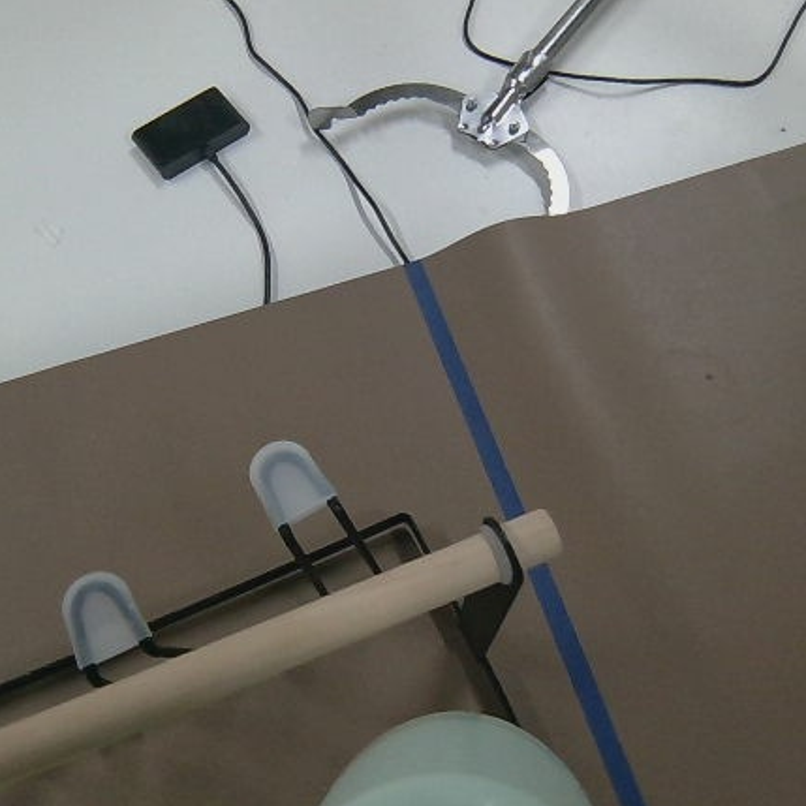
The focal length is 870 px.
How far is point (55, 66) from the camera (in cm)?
66.9
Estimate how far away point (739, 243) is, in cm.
46.9
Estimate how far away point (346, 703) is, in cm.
38.5
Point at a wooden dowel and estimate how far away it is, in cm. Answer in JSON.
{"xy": [93, 722], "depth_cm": 21.2}
